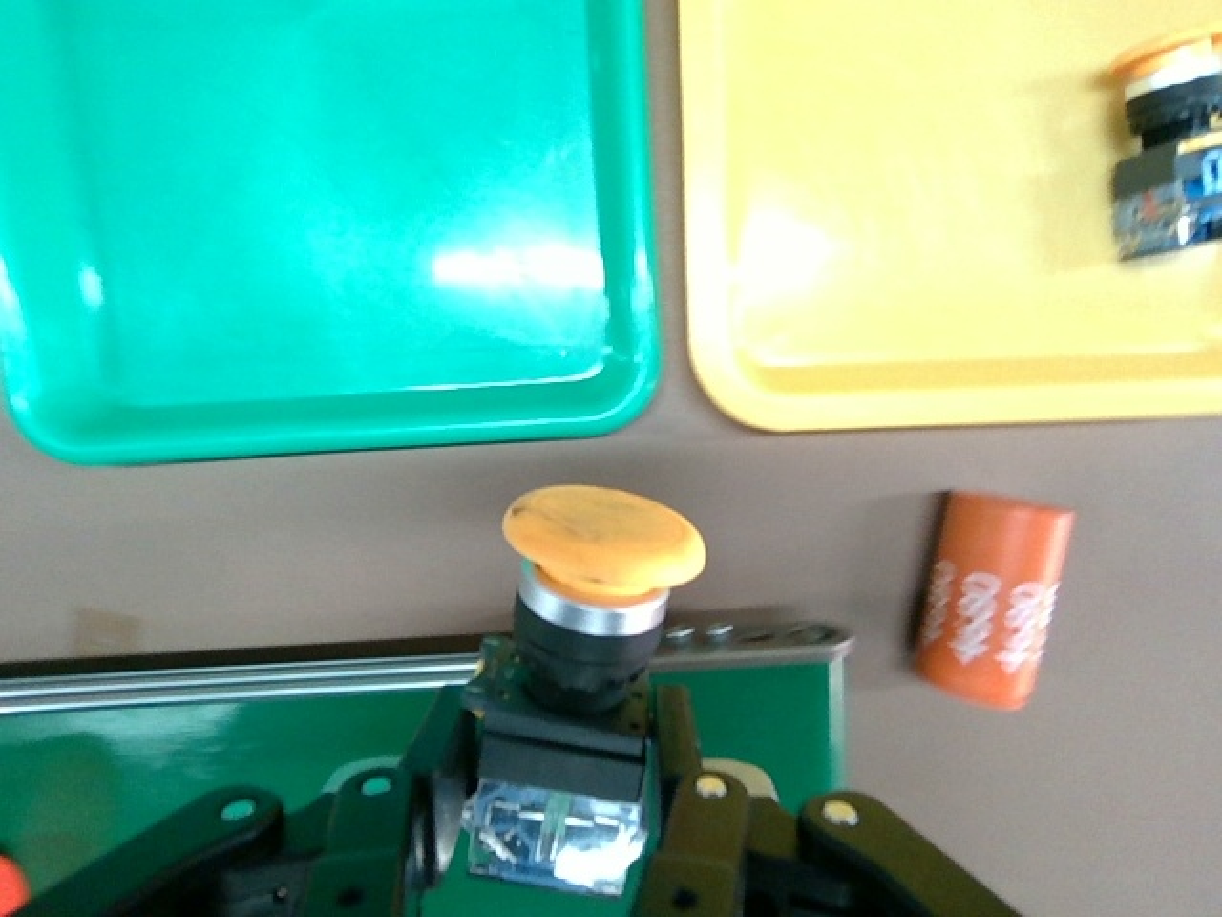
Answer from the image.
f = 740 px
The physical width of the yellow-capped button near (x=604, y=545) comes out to 4 cm.
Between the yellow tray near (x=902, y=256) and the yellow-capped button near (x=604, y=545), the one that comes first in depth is the yellow-capped button.
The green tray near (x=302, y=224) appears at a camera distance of 30 cm.
